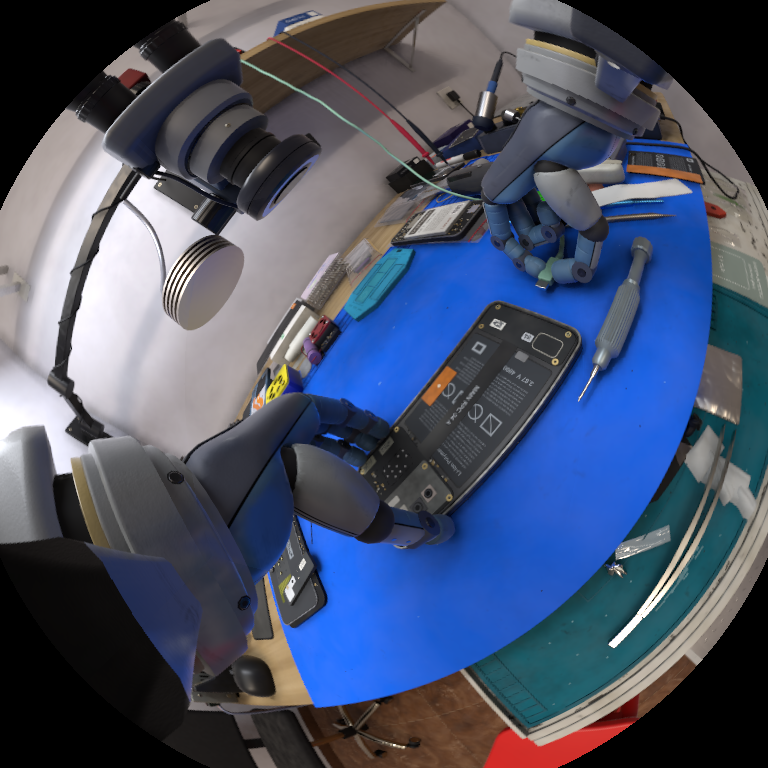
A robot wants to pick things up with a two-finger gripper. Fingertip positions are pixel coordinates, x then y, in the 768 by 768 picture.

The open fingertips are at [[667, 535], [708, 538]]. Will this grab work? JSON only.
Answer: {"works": true}

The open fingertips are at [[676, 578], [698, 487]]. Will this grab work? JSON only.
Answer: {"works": false, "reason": "too_narrow"}

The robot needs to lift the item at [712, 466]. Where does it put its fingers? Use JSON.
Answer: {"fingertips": [[672, 519], [697, 564]]}

